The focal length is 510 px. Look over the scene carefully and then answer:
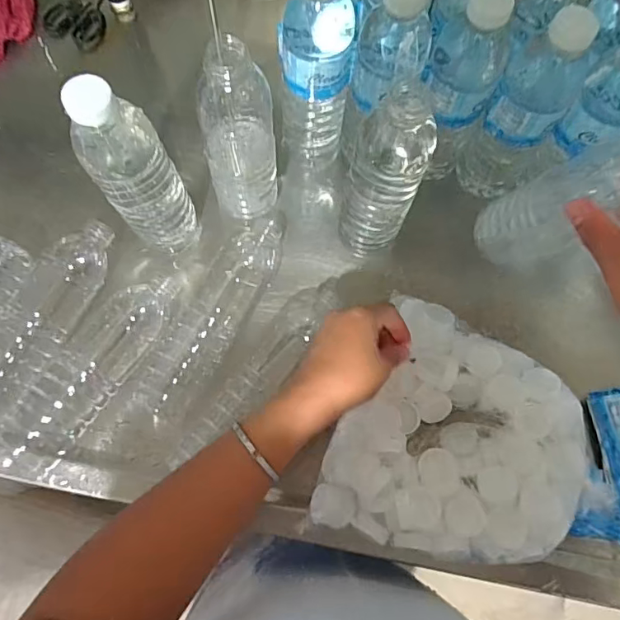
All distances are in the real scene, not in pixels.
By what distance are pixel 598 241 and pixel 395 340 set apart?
0.593ft

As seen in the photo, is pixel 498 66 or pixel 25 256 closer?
pixel 498 66

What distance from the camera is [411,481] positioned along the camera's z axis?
43.0 cm

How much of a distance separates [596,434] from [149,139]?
1.522 ft

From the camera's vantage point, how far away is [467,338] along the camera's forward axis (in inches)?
18.64

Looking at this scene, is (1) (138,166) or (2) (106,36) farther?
(2) (106,36)

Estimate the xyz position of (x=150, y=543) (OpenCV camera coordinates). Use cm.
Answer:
(-10.0, 14.6, 31.9)

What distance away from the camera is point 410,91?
439 mm

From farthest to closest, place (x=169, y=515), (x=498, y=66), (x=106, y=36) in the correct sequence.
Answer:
1. (x=106, y=36)
2. (x=498, y=66)
3. (x=169, y=515)

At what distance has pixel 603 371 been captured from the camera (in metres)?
0.505

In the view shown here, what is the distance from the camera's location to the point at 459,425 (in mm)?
457

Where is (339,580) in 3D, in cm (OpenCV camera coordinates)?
(2.4, 21.9, 41.4)

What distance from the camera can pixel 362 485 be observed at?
0.420m

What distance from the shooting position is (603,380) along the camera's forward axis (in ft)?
1.657

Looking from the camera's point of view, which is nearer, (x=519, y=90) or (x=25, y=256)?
(x=519, y=90)

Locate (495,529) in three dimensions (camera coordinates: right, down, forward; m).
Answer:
(0.148, 0.176, 0.410)

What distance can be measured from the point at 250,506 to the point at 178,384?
136mm

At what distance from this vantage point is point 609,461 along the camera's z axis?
0.464 meters

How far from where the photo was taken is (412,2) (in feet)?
1.200

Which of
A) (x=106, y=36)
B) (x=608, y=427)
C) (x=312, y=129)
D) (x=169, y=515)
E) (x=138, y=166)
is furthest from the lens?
(x=106, y=36)

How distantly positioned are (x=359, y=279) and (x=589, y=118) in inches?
9.43

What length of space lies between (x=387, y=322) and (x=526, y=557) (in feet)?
0.701

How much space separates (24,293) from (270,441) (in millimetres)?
303
